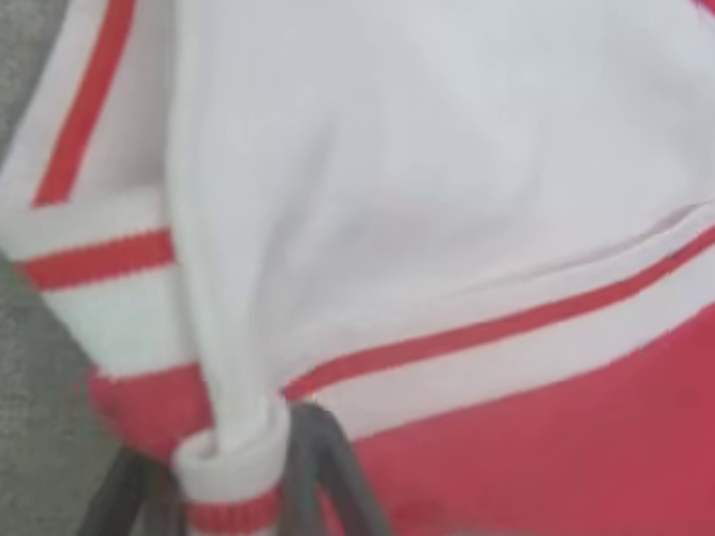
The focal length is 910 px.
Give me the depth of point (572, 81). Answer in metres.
0.144
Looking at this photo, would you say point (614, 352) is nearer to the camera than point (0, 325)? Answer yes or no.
no
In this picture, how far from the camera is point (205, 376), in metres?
0.088
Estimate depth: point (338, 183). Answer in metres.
0.111
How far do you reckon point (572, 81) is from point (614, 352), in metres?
0.044
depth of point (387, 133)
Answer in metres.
0.117
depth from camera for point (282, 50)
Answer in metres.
0.107
